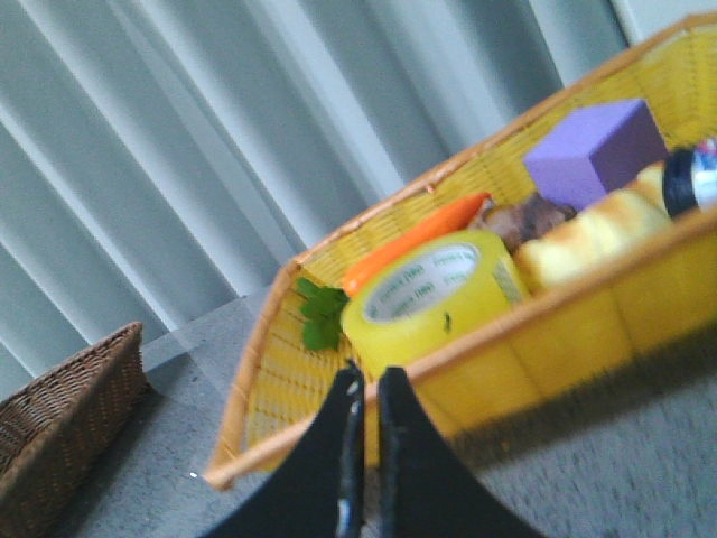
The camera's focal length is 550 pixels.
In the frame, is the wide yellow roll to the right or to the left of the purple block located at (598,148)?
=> left
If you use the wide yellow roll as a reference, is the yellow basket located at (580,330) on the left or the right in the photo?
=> right
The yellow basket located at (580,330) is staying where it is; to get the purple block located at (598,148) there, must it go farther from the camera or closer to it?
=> closer
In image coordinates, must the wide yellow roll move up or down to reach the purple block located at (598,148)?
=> up
